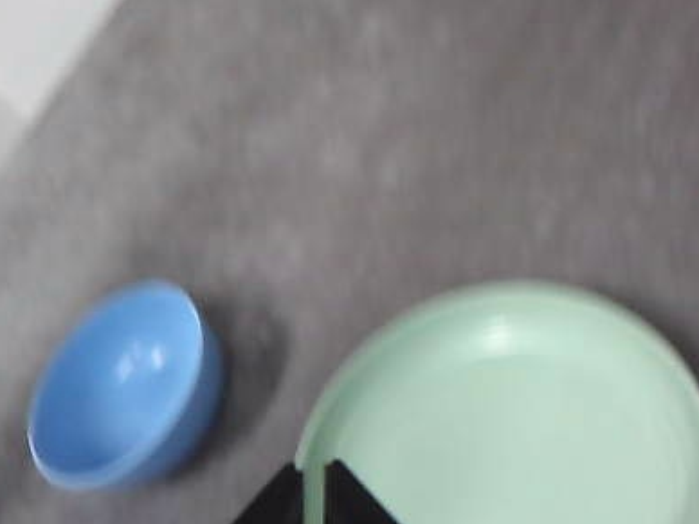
What is the lateral distance, with direction, from the gripper tips to the bowl seen at (125,400)? I need it in cm. 12.5 centimetres to the left.
What is the lateral distance, with direction, from the gripper tips to the green plate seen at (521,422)? I need it in cm. 10.2 centimetres to the right.
Would the bowl seen at (125,400) remain out ahead of the end effector after it moves 90 centimetres forward? (Y/N) N.
Tool tip moves 40 centimetres along its heading. Still short of the green plate afterwards? (Y/N) N.
